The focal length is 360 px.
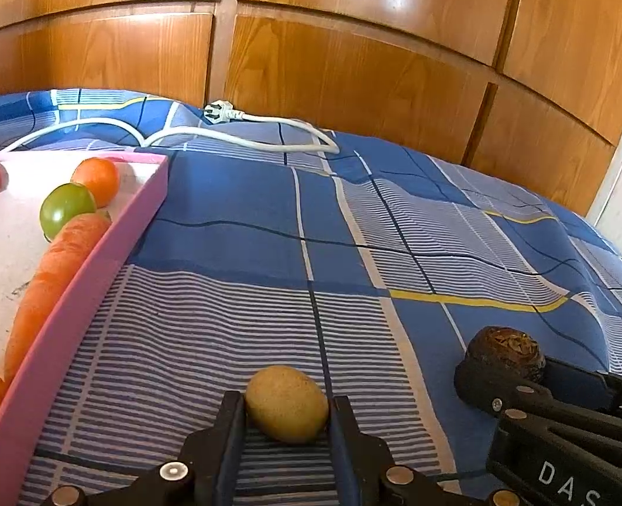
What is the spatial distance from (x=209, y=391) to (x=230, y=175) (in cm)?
18.6

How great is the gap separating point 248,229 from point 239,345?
0.095 m

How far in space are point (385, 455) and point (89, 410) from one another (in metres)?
0.097

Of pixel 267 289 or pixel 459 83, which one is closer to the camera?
pixel 267 289

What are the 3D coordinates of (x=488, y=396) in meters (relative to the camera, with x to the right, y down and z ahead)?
(0.074, 0.055, 0.126)

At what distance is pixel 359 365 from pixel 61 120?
1.483 feet

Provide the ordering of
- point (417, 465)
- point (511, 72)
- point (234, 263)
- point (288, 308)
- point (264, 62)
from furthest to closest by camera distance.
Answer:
point (511, 72), point (264, 62), point (234, 263), point (288, 308), point (417, 465)

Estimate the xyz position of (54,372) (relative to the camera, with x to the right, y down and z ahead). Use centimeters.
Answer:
(-8.6, 3.7, 9.3)

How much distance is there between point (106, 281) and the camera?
0.462ft

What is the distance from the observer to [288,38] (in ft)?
1.300

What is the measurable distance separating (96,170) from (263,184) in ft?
0.400

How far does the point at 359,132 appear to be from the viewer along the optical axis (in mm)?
481

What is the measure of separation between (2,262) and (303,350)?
166mm

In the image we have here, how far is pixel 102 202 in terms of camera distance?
19.6 cm

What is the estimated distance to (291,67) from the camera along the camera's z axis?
0.418m

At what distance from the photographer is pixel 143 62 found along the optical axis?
1.228 ft

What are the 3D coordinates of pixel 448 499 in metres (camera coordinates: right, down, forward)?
(0.034, 0.056, 0.065)

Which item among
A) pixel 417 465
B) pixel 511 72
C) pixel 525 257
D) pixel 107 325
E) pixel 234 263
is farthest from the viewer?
pixel 511 72

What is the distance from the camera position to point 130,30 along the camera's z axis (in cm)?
34.6

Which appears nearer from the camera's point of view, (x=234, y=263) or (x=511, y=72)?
(x=234, y=263)

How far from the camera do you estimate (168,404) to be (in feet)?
0.355

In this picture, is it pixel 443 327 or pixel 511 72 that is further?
pixel 511 72

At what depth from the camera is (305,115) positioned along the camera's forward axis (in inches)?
17.96
